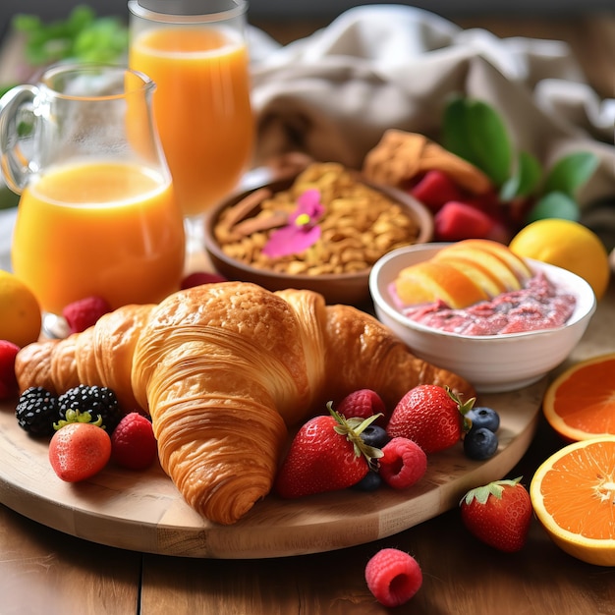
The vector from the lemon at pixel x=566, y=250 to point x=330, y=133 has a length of 7.6 inches.
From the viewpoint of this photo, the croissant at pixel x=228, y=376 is 22.6 inches away.
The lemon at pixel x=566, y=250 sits 27.9 inches from the camera.
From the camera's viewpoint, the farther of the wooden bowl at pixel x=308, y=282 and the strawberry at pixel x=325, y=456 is the wooden bowl.
